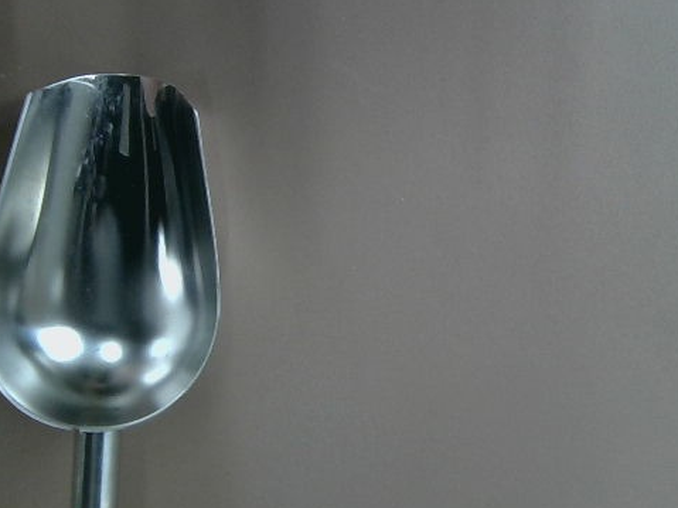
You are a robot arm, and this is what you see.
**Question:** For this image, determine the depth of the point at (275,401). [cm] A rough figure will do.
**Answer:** Around 32 cm.

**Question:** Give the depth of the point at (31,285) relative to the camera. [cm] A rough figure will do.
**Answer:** Around 27 cm.

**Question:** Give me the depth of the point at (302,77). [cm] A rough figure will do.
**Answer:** Around 29 cm.

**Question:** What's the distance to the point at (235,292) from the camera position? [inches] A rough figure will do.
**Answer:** Around 12 in.

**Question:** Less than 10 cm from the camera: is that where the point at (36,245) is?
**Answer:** No.

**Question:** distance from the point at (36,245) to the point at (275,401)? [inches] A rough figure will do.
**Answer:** Around 5 in.

